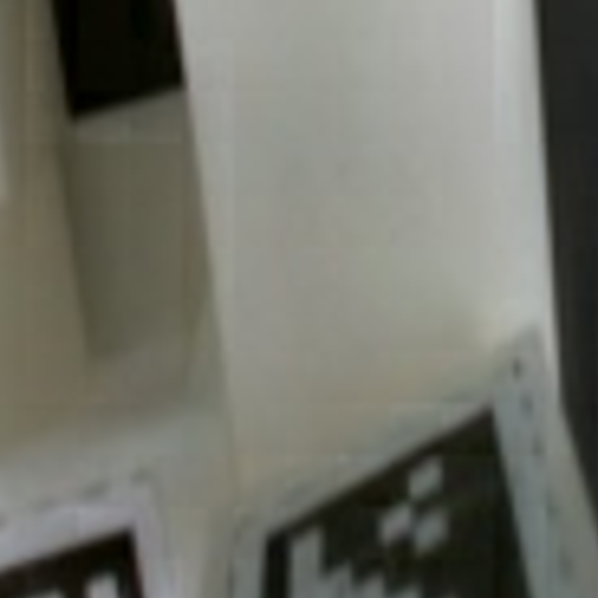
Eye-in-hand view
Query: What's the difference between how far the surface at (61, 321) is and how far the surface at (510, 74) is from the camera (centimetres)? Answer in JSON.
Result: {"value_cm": 9.5}
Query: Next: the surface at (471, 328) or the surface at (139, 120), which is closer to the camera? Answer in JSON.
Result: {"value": "surface at (471, 328)"}
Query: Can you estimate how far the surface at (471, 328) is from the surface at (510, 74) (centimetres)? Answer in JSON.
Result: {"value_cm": 1.3}
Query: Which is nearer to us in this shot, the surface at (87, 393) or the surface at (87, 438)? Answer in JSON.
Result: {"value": "surface at (87, 438)"}
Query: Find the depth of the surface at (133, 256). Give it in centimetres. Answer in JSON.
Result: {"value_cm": 18.8}
